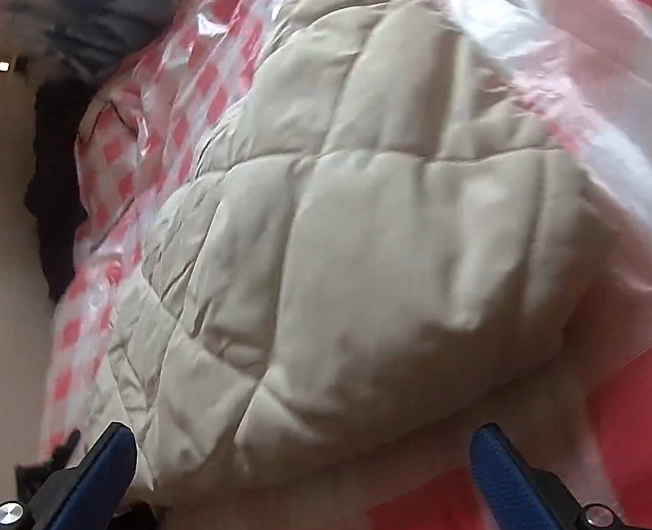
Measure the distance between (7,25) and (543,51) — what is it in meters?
1.25

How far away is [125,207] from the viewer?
815mm

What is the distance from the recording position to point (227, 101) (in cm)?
49.3

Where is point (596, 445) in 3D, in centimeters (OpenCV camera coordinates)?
(7.2, 4.4, 8.3)

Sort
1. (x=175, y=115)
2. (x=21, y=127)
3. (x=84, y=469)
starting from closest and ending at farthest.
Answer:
(x=84, y=469) < (x=175, y=115) < (x=21, y=127)

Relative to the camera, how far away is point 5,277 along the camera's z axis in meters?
0.90

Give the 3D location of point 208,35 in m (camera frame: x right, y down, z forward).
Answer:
(-0.199, -0.414, 0.630)

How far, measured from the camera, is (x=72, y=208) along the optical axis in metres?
0.89

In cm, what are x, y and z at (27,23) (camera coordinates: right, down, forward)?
(-77.9, -69.1, 74.9)

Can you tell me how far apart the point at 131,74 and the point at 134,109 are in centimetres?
14.8

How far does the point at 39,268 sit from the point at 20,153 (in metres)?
0.50

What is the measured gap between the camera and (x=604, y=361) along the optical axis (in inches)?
3.50

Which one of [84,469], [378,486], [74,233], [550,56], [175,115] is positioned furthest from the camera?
[74,233]

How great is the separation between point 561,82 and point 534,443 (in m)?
0.12

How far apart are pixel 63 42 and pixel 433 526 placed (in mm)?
1261

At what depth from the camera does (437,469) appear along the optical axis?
125mm

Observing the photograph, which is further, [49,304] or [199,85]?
[49,304]

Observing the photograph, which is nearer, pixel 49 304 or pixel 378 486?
pixel 378 486

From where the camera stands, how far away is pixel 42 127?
38.06 inches

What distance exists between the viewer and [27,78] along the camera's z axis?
3.059ft

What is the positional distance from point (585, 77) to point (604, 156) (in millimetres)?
31

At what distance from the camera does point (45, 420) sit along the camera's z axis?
0.57m

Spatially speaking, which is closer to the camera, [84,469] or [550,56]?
[84,469]
